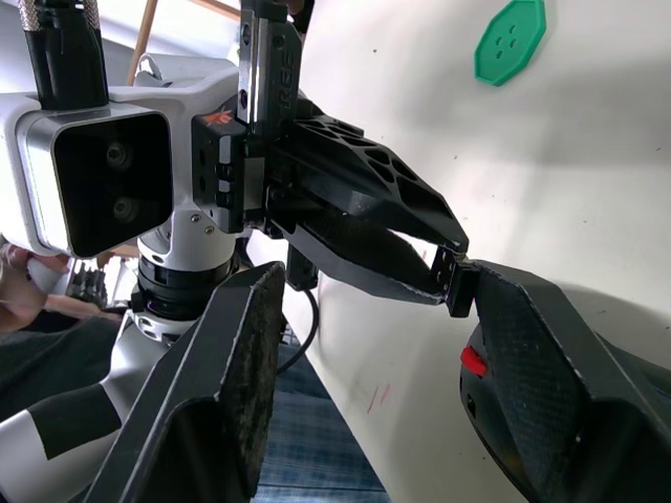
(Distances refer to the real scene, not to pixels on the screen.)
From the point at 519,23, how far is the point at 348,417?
27.9 cm

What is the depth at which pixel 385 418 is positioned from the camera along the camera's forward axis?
0.267 meters

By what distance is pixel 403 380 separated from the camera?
25.9cm

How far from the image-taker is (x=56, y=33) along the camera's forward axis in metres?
0.105

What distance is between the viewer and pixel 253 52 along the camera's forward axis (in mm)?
122

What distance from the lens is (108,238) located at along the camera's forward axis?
0.398ft

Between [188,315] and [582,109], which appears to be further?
[188,315]

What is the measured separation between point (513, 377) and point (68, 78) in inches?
5.19

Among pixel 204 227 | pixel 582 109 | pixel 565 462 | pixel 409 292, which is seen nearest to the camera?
pixel 565 462

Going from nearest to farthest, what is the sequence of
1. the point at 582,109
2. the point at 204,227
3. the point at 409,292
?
the point at 409,292 < the point at 582,109 < the point at 204,227

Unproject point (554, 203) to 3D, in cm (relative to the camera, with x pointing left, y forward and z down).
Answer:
(-10.1, 18.7, -2.0)

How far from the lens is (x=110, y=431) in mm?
270

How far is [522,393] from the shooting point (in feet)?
0.237

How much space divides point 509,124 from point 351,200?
0.518 ft

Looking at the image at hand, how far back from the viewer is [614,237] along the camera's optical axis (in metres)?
0.159

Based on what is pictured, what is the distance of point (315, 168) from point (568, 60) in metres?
0.157

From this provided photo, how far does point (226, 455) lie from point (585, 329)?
6.0cm

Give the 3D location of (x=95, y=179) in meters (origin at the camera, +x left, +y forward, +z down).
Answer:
(0.066, 0.113, -0.019)

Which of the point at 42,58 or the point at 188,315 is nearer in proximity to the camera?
the point at 42,58

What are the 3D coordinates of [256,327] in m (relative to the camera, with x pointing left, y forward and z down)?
(0.014, 0.073, 0.014)

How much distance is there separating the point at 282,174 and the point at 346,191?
0.034 m

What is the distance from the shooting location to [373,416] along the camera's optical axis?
27.8cm

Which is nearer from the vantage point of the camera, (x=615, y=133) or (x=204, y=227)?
(x=615, y=133)
